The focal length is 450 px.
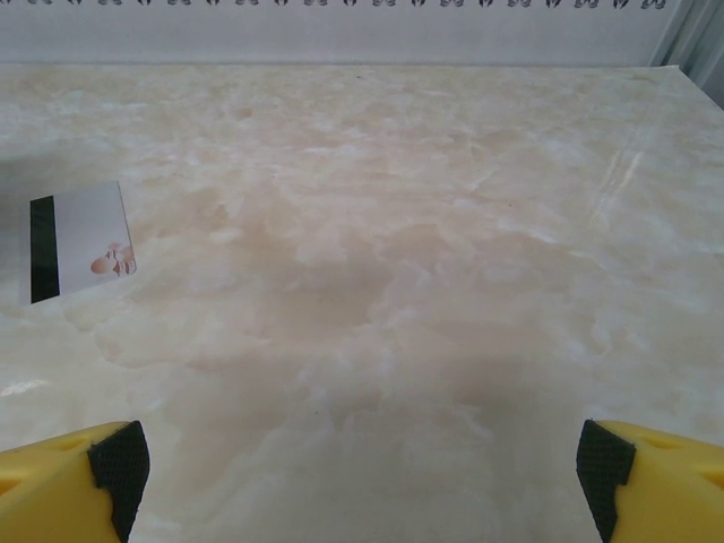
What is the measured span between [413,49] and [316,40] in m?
0.089

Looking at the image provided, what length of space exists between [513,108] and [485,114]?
0.026 m

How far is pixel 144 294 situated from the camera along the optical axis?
0.218 m

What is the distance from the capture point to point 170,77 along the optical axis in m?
0.371

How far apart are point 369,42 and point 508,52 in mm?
130

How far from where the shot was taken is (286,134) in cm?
31.6

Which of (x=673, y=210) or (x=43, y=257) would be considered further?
(x=673, y=210)

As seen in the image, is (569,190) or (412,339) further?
(569,190)

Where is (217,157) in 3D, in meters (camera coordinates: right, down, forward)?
(-0.096, -0.079, 0.296)

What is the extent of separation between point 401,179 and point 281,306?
0.392 feet

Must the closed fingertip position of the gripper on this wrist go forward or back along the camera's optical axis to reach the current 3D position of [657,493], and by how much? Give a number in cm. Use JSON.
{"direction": "back", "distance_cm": 2.3}

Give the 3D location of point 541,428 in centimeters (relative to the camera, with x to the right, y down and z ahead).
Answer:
(7.1, 6.0, 17.6)

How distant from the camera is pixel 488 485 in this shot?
0.161 metres

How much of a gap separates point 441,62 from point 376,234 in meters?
0.254

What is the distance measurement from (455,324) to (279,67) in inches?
11.55

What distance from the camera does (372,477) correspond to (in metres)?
0.163

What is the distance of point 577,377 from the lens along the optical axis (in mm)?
191

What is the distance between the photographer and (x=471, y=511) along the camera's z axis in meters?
0.155

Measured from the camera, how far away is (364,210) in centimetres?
26.1

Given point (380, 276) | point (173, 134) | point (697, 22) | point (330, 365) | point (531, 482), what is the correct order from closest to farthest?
point (531, 482) < point (330, 365) < point (380, 276) < point (173, 134) < point (697, 22)

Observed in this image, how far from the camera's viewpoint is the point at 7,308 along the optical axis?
21.2 cm

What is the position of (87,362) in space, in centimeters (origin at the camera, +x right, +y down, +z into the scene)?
(-12.0, 3.8, 19.3)

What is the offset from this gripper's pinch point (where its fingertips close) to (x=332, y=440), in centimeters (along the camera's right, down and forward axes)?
(-1.2, 2.8, 7.9)

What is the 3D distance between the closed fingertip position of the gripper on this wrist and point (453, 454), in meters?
0.089

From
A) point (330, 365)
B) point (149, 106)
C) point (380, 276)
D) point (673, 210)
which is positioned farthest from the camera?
point (149, 106)

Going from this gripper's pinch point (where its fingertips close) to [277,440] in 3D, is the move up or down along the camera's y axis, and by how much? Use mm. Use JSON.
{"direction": "down", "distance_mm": 28}

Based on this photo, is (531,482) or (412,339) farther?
(412,339)
